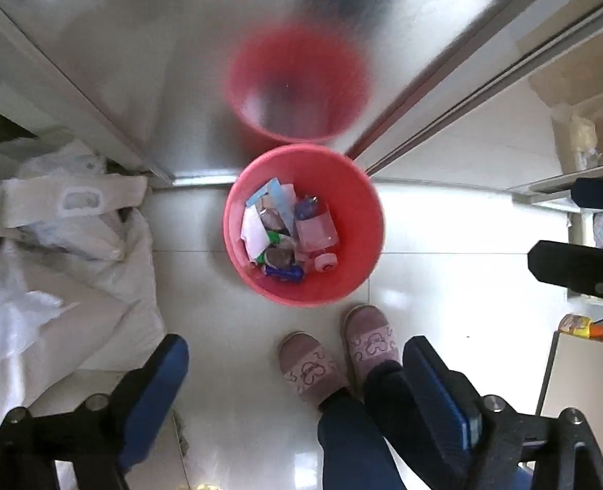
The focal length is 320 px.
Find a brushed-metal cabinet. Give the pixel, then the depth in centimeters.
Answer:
[165, 10], 12.6 centimeters

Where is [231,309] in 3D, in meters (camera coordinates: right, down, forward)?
(-0.116, 0.107, 0.503)

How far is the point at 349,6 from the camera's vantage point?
140 mm

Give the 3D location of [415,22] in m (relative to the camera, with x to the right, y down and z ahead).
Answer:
(0.072, -0.139, 0.151)

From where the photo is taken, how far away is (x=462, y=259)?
1.817 feet

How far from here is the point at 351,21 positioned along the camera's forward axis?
0.153 m

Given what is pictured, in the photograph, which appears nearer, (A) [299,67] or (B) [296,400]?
(A) [299,67]

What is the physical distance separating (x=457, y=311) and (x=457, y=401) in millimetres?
546

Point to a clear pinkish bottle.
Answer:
(314,229)

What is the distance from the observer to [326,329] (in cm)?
52.7

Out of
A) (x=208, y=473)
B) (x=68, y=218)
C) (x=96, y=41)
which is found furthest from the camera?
(x=208, y=473)

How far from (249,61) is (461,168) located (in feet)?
1.237

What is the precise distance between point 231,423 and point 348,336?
0.265m

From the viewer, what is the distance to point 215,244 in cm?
50.4

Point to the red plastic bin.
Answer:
(355, 267)

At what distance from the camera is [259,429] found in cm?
49.7

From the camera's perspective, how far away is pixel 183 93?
8.69 inches

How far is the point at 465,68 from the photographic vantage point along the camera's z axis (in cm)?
19.3

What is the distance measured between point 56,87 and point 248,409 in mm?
538

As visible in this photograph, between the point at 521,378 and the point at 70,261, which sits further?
the point at 521,378
